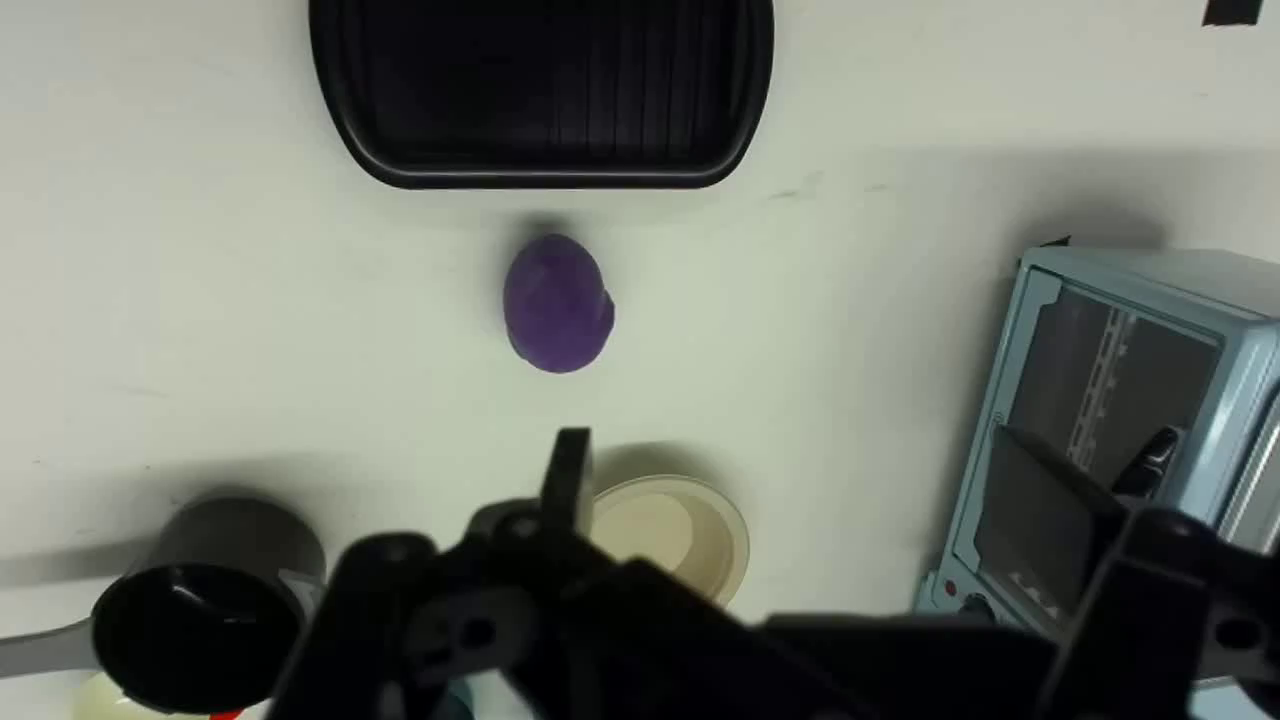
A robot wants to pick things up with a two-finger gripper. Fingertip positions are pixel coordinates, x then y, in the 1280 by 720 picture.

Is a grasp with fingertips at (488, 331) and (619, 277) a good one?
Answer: Yes

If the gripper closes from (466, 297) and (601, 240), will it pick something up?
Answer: No

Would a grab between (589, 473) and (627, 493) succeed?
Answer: Yes

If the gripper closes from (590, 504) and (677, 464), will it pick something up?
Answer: No

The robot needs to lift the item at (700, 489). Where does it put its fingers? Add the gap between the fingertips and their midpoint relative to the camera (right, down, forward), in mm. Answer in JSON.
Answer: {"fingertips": [[687, 530], [740, 488]], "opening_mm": 54, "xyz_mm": [56, 118, 580]}

